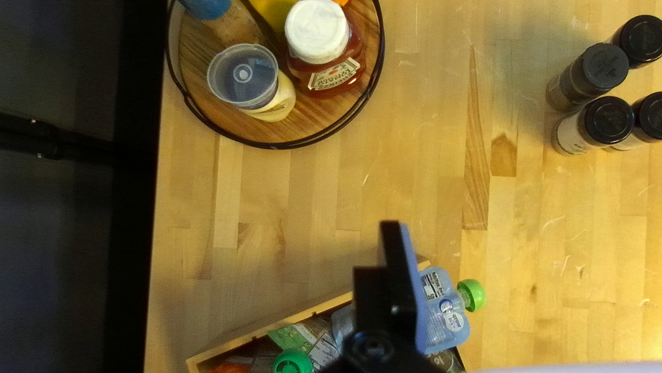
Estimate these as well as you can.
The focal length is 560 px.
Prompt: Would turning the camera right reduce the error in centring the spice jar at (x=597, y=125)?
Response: yes

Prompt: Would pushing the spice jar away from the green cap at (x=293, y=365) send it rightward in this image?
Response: yes

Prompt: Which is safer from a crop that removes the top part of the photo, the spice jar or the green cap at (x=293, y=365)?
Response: the green cap

